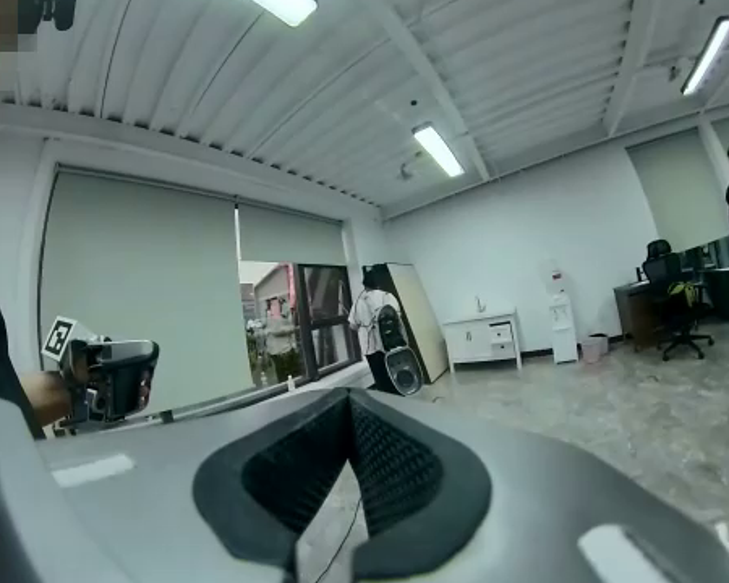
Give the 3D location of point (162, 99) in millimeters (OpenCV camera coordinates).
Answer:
(-1570, -1473, 1219)

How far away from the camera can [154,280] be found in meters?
1.742

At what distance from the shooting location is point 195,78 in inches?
46.20

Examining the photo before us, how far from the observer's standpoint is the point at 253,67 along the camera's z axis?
124.1cm

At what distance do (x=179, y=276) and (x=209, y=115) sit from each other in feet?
4.846

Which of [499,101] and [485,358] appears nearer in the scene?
[499,101]

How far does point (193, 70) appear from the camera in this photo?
1101 mm

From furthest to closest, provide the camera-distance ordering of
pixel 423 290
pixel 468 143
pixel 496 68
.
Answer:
pixel 423 290 > pixel 468 143 > pixel 496 68

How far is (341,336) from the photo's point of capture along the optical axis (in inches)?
148.49

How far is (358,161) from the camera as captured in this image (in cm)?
282.8

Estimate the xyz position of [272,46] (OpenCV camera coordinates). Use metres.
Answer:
(-0.599, -1.635, 1.116)

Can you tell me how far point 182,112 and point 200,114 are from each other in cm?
15.8

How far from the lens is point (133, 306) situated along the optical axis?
1.576m

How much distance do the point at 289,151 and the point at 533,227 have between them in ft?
11.688

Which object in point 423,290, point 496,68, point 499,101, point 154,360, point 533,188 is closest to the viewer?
point 154,360

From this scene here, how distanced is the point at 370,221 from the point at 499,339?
287.2 centimetres

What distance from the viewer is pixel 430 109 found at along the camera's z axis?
2040 mm

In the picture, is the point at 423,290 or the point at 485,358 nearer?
the point at 485,358

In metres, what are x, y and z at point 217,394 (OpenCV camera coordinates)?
(-1.387, 1.014, 2.064)

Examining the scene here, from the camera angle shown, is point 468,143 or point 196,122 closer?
point 196,122

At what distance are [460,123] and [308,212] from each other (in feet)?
7.522

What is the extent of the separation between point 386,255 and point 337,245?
3.552ft

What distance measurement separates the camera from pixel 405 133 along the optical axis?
7.899ft
